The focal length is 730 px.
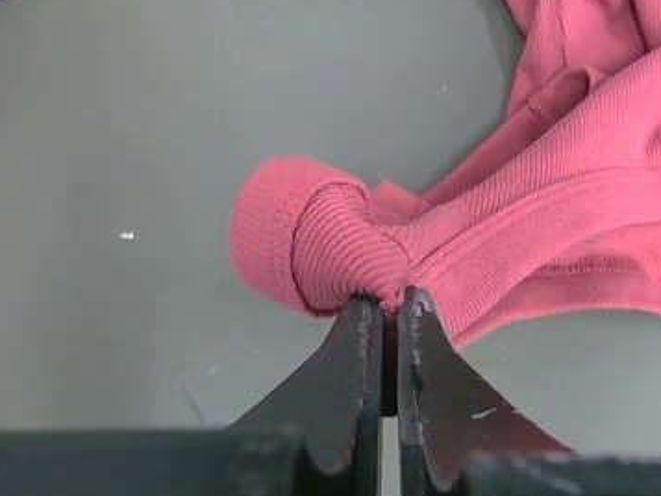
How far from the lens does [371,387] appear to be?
0.096m

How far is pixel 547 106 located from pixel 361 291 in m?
0.163

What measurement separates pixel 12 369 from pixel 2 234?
4.3 cm

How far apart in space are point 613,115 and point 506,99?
0.057 meters

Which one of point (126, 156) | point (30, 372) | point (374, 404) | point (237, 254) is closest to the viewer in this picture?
point (374, 404)

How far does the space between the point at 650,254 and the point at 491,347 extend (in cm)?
6.7

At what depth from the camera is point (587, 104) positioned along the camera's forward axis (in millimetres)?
240

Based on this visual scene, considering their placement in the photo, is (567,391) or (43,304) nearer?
(43,304)

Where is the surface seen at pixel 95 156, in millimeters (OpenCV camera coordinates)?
(-79, -31, 251)

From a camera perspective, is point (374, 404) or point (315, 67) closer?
point (374, 404)

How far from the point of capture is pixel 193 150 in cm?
25.7

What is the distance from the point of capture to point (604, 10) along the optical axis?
272mm

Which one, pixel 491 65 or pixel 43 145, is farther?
pixel 491 65

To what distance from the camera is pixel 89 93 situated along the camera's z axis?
25.5cm

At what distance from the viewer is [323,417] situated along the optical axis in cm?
8.5

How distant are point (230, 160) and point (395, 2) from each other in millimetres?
95

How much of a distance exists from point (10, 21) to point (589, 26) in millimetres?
213

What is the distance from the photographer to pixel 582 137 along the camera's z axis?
23.3cm

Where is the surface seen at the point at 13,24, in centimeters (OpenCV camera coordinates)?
(-11.0, -7.8, 25.6)

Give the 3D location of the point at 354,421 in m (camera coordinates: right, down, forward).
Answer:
(0.003, 0.020, 0.083)

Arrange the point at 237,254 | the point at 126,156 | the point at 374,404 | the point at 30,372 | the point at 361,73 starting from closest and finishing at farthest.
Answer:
1. the point at 374,404
2. the point at 237,254
3. the point at 30,372
4. the point at 126,156
5. the point at 361,73

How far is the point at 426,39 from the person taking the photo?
0.285 meters

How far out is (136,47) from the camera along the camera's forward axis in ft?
0.862
